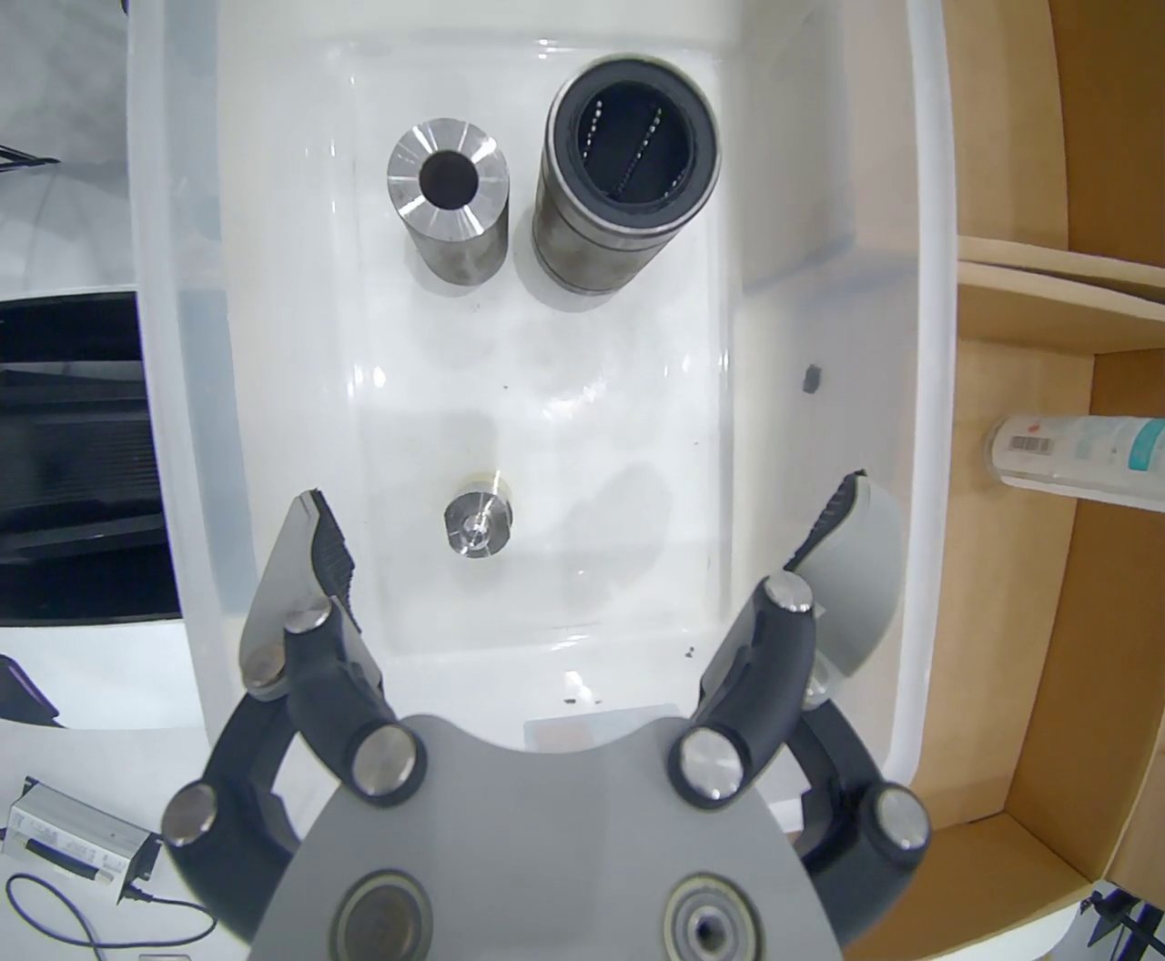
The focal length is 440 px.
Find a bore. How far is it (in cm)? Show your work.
Location: (448, 198)
Endpoints: (428, 200), (469, 159)
Size in pixels = sqrt((469 - 428)**2 + (200 - 159)**2) = 58 px
Actual size ~ 1.8 cm
Depth = focal length * actual size / size in pixels = 440 * 1.8 / 58 = 13.7 cm
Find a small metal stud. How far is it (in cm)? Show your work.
Location: (478, 524)
Endpoints: (467, 485), (490, 556)
Size in pixels = sqrt((490 - 467)**2 + (556 - 485)**2) = 75 px
Actual size ~ 2.6 cm
Depth = focal length * actual size / size in pixels = 440 * 2.6 / 75 = 15.3 cm
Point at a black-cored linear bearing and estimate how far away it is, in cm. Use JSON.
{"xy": [629, 172], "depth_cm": 15.2}
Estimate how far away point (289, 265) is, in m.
0.174
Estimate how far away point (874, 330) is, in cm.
12.3
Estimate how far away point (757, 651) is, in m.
0.075
